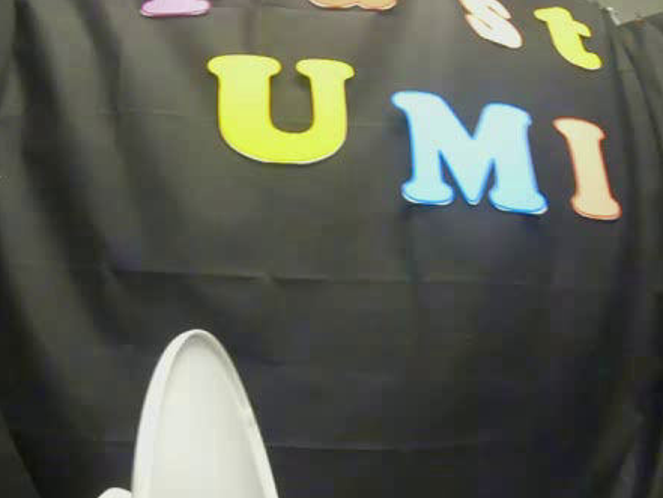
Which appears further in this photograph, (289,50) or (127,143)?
(289,50)

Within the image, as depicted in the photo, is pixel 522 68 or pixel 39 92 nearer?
pixel 39 92

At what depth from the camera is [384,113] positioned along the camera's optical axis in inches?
44.02

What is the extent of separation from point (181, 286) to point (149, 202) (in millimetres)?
214

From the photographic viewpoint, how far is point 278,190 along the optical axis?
1.039 metres

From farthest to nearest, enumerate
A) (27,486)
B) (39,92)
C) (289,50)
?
(289,50)
(39,92)
(27,486)

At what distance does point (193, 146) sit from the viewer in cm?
101.5

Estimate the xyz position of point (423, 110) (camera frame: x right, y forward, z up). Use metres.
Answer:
(0.236, 1.135, 0.379)

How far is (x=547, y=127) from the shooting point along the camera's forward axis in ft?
3.908

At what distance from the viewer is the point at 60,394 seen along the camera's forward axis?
2.714 ft

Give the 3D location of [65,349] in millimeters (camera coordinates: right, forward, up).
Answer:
(-521, 849, -220)

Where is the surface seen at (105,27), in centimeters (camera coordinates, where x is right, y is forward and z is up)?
(-48.0, 100.5, 64.8)

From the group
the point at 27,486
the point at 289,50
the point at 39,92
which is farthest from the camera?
the point at 289,50

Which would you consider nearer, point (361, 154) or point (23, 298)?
point (23, 298)

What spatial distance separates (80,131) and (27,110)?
151mm

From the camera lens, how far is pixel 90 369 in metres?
0.869

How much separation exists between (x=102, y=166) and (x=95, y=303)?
335mm

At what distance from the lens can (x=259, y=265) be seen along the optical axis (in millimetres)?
1003

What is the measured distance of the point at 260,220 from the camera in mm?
1019

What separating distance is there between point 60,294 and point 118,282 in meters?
0.122

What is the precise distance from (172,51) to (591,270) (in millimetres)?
1168

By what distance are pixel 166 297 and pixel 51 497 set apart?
1.923 ft

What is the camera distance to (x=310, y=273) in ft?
3.348
